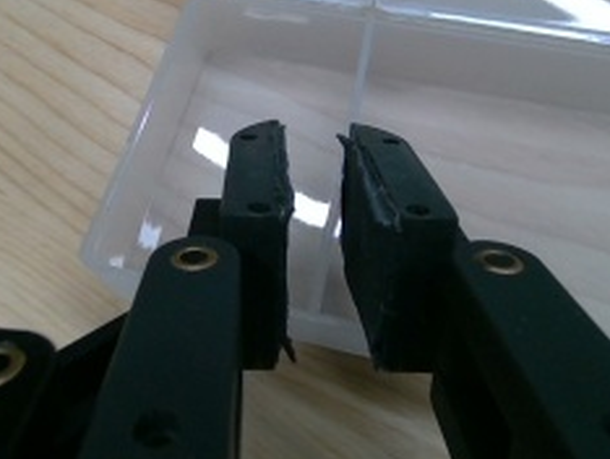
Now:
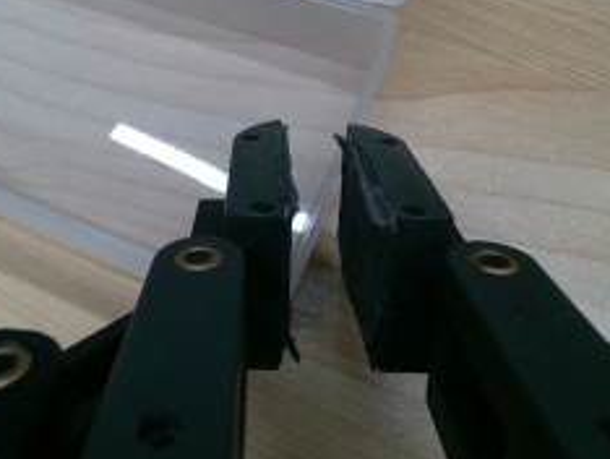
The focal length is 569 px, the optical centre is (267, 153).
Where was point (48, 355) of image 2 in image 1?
on the gripper
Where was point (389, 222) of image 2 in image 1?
on the gripper
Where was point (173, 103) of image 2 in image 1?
hidden
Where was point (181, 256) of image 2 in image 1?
on the gripper
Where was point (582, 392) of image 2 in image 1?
on the gripper
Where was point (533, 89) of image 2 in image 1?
out of view
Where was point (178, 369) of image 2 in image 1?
on the gripper
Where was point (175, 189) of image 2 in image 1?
hidden
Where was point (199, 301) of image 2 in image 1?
on the gripper
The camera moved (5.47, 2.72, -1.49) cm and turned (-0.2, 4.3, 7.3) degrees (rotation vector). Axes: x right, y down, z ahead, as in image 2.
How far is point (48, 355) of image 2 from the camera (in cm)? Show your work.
Match in image 1: it moves with the camera, so can't triangulate
Depth ≈ 5.8 cm
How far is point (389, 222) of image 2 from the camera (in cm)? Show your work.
Match in image 1: it moves with the camera, so can't triangulate
Depth ≈ 7.6 cm
